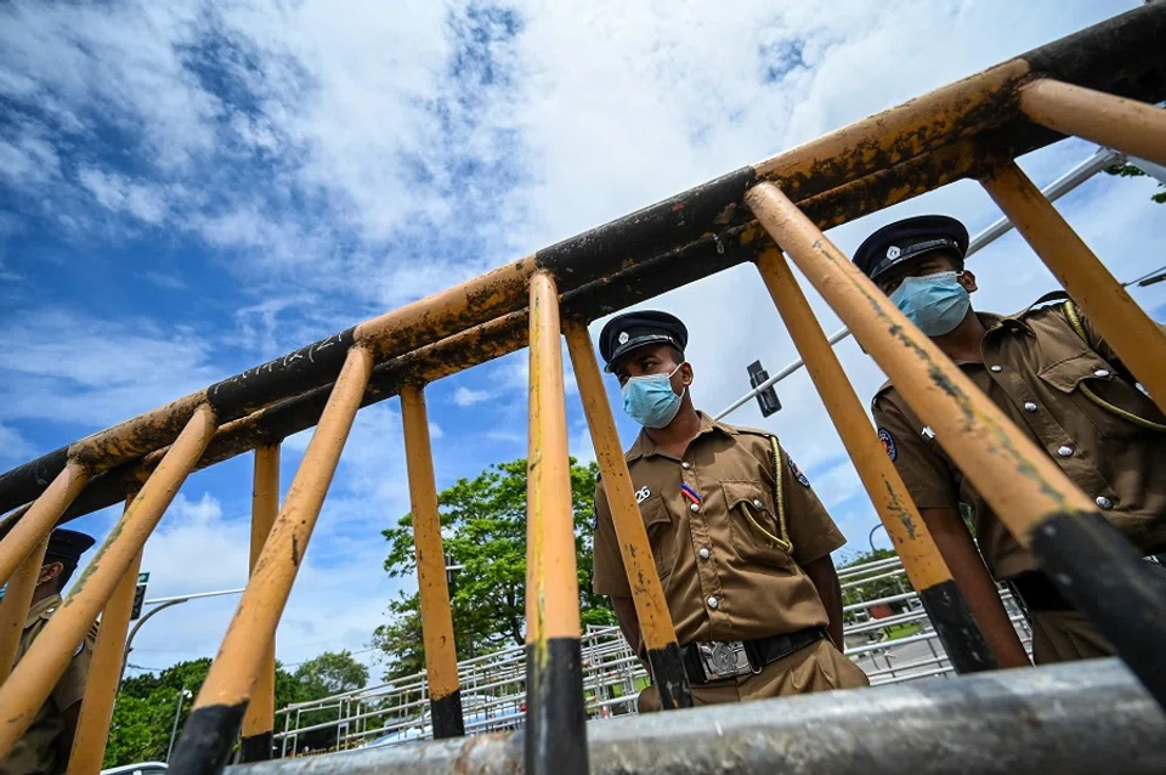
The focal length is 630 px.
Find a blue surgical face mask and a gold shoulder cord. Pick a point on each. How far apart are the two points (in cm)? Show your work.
Blue surgical face mask: at (933, 301), depth ~ 133.6 cm
Gold shoulder cord: at (777, 503), depth ~ 144.1 cm
Difference in the image plane ~ 53.8 cm
Depth difference = 144.1 - 133.6 = 10.5 cm
Distance = sqrt(difference in the image plane**2 + depth difference**2) = sqrt(53.8**2 + 10.5**2) = 54.8 cm
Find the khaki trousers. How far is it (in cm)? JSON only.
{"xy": [777, 678], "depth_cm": 120.0}
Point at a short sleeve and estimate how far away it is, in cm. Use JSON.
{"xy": [807, 516], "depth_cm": 145.9}
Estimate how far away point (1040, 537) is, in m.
0.551
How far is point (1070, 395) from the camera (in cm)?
119.1
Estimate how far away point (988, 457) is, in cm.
58.2
